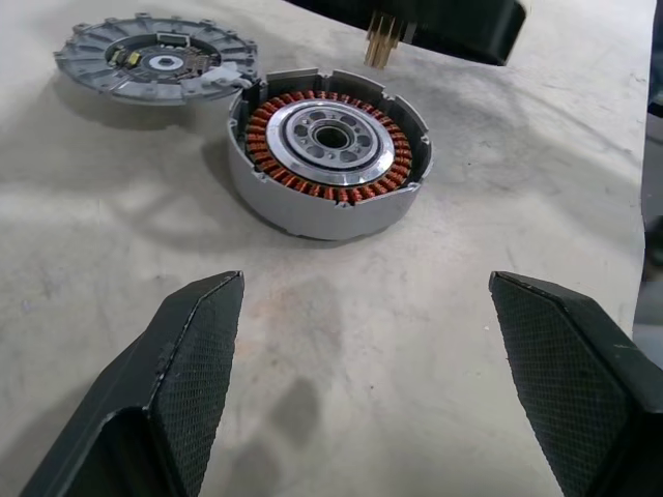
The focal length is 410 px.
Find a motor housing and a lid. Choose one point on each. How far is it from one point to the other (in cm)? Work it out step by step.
Motor housing: pixel (329, 151), depth ~ 14.1 cm
Lid: pixel (157, 64), depth ~ 15.6 cm
Offset in the image plane ~ 7.6 cm
Depth offset = 15.6 - 14.1 = 1.5 cm
Distance = sqrt(offset in the image plane**2 + depth offset**2) = sqrt(7.6**2 + 1.5**2) = 7.7 cm
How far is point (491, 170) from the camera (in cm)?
19.0
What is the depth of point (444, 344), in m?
0.128
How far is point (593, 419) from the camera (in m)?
0.064
